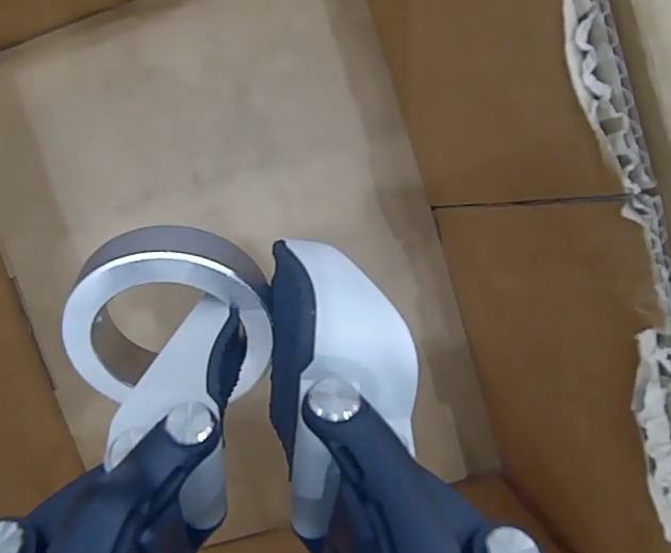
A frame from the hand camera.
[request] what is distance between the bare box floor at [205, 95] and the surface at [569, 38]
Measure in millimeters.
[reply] 177 millimeters
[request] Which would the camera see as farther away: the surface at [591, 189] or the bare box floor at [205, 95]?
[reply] The bare box floor at [205, 95]
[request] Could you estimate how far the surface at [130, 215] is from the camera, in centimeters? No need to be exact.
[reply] 25 centimeters
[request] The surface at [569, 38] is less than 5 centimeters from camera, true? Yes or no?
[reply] No
